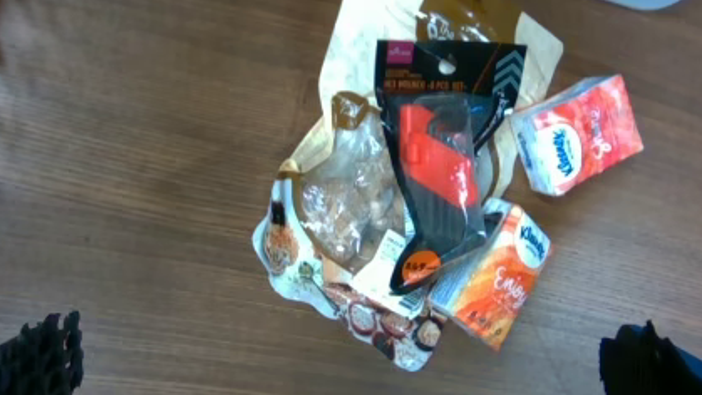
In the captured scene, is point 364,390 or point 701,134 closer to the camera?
point 364,390

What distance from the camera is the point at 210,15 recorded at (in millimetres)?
302

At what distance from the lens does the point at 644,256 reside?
381 millimetres

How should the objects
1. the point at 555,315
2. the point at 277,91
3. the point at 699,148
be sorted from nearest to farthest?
the point at 277,91, the point at 555,315, the point at 699,148

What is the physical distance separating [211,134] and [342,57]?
85 mm

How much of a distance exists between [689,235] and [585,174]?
0.118m

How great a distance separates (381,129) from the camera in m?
0.307

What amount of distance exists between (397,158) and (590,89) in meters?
0.133

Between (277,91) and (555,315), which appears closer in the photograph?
(277,91)

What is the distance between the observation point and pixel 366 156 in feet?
1.004

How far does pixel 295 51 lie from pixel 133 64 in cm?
9.1

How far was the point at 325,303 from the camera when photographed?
0.300m

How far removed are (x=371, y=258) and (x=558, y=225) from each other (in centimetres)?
14.2

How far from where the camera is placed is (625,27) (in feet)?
1.227

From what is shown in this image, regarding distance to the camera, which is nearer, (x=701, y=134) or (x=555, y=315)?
(x=555, y=315)

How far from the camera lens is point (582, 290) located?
0.369 meters

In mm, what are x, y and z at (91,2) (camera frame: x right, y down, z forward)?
(-141, -106, 286)

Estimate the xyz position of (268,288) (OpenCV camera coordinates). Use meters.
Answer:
(-0.047, 0.052, 0.315)

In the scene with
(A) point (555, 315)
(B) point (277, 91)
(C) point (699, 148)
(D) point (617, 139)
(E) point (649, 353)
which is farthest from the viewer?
(C) point (699, 148)

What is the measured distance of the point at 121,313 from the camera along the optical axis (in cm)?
29.4

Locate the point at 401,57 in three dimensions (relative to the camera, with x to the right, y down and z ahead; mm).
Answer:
(27, -75, 288)

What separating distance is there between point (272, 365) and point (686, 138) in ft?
1.064

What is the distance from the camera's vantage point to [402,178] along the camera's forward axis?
297mm
